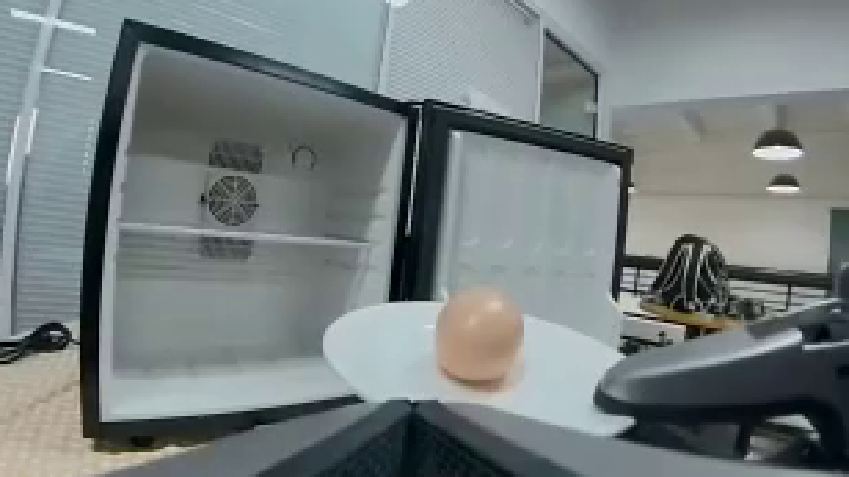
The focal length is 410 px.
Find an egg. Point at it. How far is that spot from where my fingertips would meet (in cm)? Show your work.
Where the fingertips would meet: pixel (423, 393), depth ≈ 11.0 cm
Egg: pixel (481, 329), depth ≈ 17.0 cm
Ahead = object depth − fingertip depth = 17.0 − 11.0 = 6.0 cm
Right of the fingertips ≈ 2.8 cm
Down from the fingertips ≈ 0.0 cm
Total distance = √(ahead² + right² + down²) = √(6.0² + 2.8² + 0.0²) = 6.6 cm
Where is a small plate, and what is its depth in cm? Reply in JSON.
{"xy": [552, 398], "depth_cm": 15.4}
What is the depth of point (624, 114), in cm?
303.1
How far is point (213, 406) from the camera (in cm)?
45.0
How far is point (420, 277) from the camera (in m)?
0.572
